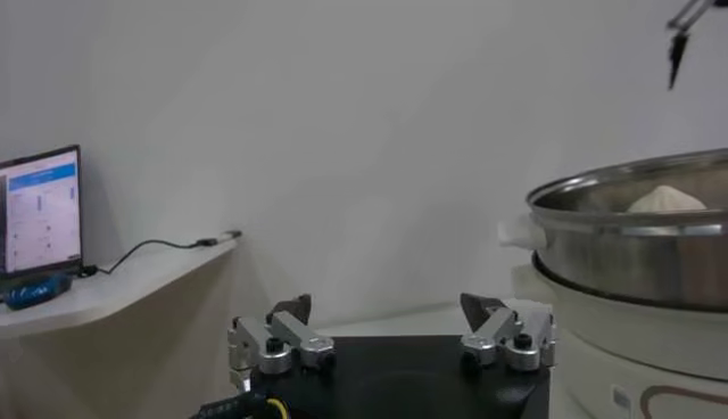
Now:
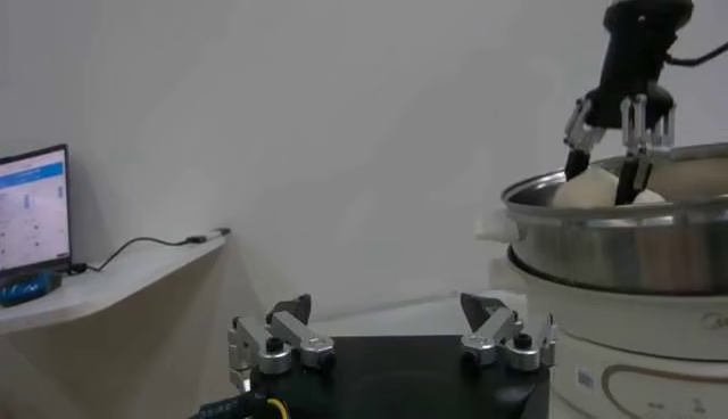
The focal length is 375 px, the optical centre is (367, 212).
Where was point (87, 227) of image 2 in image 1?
[98, 229]
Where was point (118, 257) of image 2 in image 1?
[129, 260]
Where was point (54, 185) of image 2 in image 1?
[66, 186]
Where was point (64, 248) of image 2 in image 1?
[75, 250]
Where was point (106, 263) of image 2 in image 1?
[116, 266]
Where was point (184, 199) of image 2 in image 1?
[195, 202]
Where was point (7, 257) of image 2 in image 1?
[19, 259]
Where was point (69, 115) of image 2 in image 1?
[83, 117]
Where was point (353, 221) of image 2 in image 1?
[366, 225]
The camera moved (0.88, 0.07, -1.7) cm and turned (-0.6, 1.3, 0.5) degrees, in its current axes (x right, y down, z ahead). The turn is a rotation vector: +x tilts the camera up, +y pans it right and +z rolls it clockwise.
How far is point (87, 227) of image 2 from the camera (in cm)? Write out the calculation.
Same point in image 1: (98, 229)
Lens distortion: small
Corrected for the turn = (98, 229) rotated by (0.6, -1.3, -0.5) degrees = (85, 228)
Shift in x = 85 - 87 = -2 px, too small to triangulate
Estimated depth: about 78.2 cm
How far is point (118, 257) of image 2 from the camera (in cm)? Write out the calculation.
Same point in image 1: (129, 260)
Lens distortion: small
Corrected for the turn = (129, 260) rotated by (0.6, -1.3, -0.5) degrees = (118, 259)
Shift in y = 259 - 257 = 2 px, too small to triangulate
Estimated depth: about 70.5 cm
